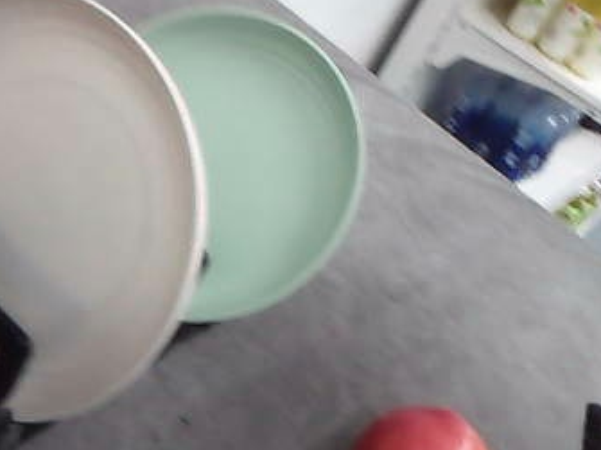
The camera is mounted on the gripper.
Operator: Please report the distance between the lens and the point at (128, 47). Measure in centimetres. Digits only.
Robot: 39.6
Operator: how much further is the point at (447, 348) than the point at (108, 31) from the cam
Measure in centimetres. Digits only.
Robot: 28.1
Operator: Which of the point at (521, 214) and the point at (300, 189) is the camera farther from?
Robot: point at (521, 214)
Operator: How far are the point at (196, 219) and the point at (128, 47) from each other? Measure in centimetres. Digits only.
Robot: 9.3
